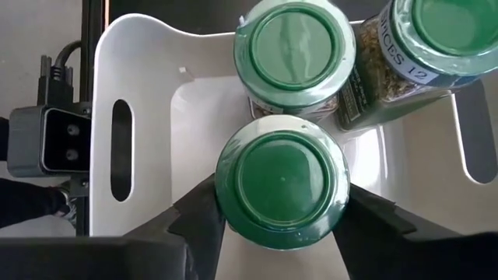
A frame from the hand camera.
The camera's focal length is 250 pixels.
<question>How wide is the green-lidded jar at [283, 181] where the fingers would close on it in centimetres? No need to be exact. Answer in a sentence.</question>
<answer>It's about 4 cm across.</answer>
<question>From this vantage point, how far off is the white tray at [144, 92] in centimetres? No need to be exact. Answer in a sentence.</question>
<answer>The white tray at [144, 92] sits about 17 cm away.</answer>
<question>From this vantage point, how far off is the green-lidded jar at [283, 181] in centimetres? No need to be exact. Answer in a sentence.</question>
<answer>Its depth is about 8 cm.</answer>
